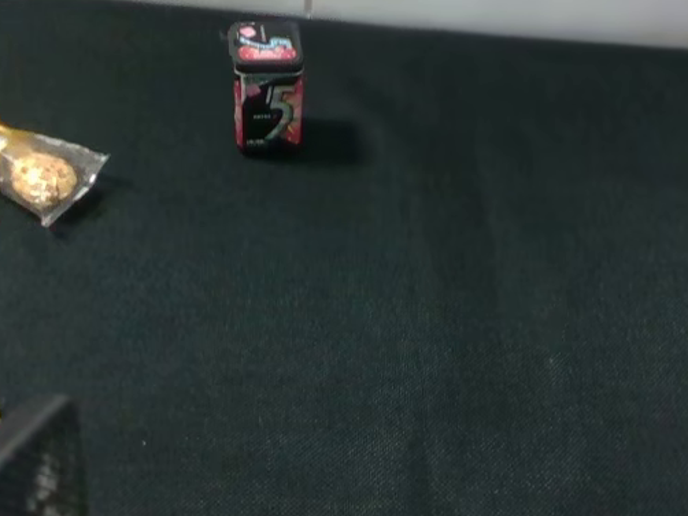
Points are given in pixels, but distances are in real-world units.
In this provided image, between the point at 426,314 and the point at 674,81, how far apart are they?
316 millimetres

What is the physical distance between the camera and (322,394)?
1.489 feet

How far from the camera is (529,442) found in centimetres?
44.6

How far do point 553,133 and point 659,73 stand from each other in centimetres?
12.8

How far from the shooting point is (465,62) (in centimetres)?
64.3

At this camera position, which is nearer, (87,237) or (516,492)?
(516,492)

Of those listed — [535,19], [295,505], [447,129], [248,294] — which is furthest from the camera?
[535,19]

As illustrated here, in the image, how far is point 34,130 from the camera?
557mm

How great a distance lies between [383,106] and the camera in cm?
60.3

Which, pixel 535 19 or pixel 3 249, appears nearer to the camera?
pixel 3 249

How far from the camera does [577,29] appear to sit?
68.1 centimetres

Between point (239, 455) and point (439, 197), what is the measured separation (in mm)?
218

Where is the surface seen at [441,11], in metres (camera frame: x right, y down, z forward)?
(0.079, -0.200, 0.671)

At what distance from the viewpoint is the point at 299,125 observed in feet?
1.797

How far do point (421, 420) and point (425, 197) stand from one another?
163 mm

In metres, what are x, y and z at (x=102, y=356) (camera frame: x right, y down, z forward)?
(-0.130, 0.053, 0.458)

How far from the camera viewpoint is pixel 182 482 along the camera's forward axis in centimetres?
41.9

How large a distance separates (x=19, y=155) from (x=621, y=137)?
408 millimetres

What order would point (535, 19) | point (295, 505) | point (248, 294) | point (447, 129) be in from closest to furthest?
point (295, 505), point (248, 294), point (447, 129), point (535, 19)

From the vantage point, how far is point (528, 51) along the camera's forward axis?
2.162ft

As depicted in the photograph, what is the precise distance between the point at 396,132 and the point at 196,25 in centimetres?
18.3

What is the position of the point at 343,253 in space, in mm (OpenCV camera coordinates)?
(0, -3, 514)

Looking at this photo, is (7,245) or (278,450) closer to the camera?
(278,450)
